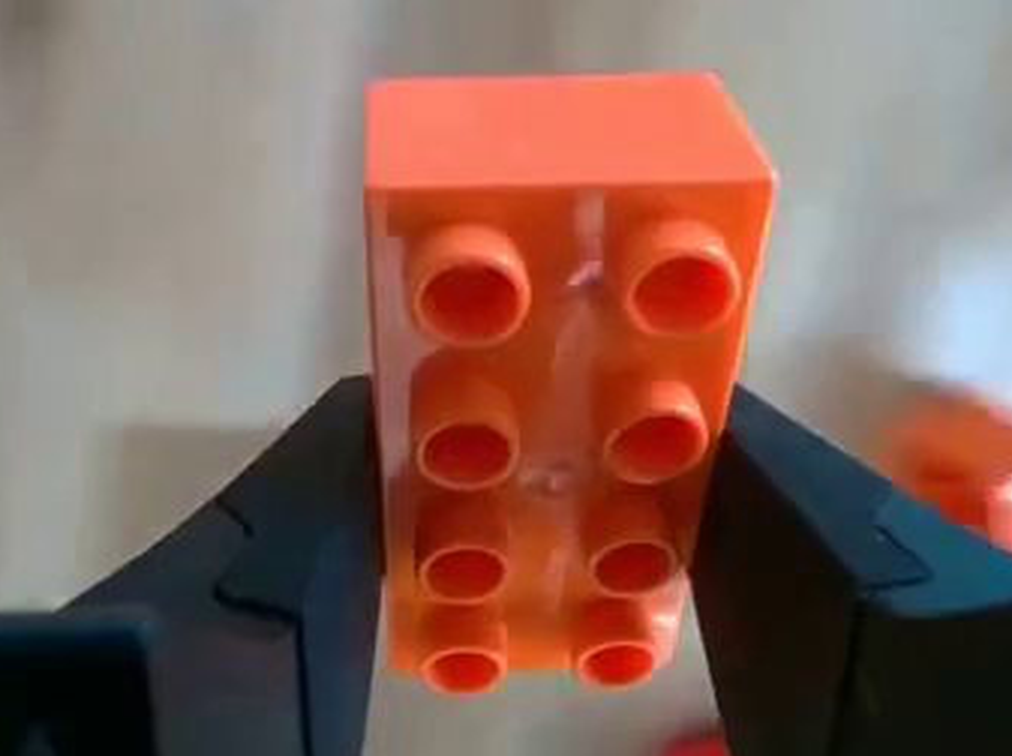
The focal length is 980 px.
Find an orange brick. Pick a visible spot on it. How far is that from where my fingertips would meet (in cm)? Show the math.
Where the fingertips would meet: at (524, 418), depth ≈ 10.9 cm
Orange brick: at (566, 352), depth ≈ 7.9 cm
Ahead = object depth − fingertip depth = 7.9 − 10.9 = -3.0 cm
Right of the fingertips ≈ 0.1 cm
Down from the fingertips ≈ -1.0 cm
Total distance = √(ahead² + right² + down²) = √((-3.0)² + 0.1² + (-1.0)²) = 3.2 cm
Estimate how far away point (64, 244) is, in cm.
15.7
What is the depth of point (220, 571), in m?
0.064
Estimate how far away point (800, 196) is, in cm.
19.8
